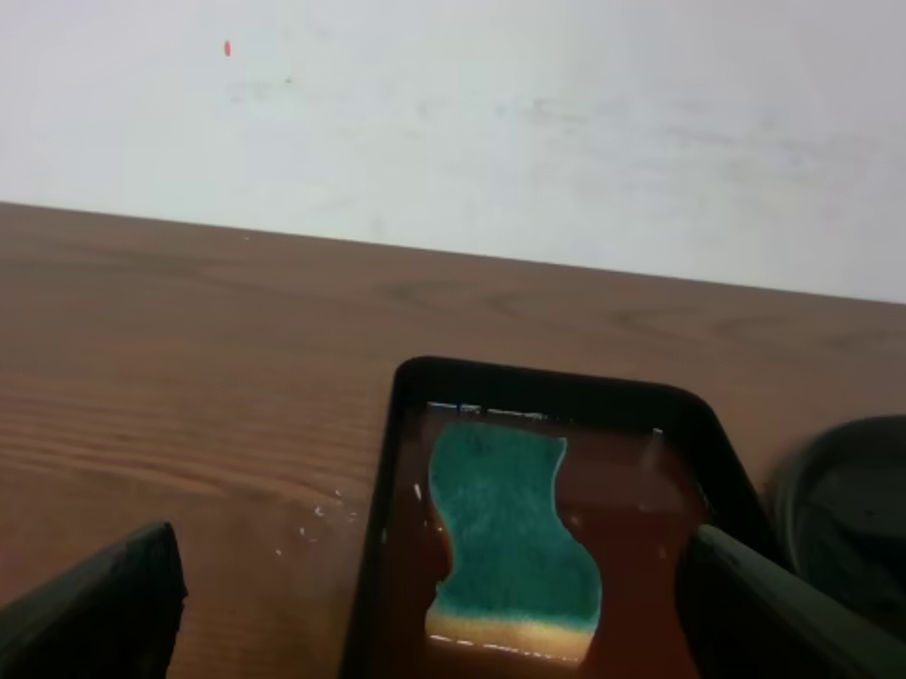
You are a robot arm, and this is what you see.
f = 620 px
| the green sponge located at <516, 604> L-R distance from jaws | 3cm to the right |
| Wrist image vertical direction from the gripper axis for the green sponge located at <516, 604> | down |
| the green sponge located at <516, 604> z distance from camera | 24cm |
